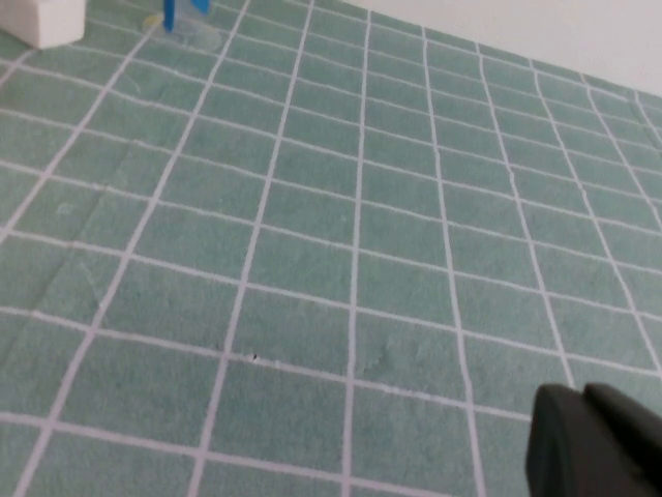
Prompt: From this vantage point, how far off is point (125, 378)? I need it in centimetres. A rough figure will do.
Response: 22 centimetres

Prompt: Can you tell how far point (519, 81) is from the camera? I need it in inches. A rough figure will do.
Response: 21 inches

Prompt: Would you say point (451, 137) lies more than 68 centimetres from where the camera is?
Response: no

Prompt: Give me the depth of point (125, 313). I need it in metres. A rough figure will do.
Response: 0.24 metres

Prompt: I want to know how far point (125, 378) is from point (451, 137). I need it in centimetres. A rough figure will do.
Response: 28 centimetres

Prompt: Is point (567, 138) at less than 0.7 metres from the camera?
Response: yes

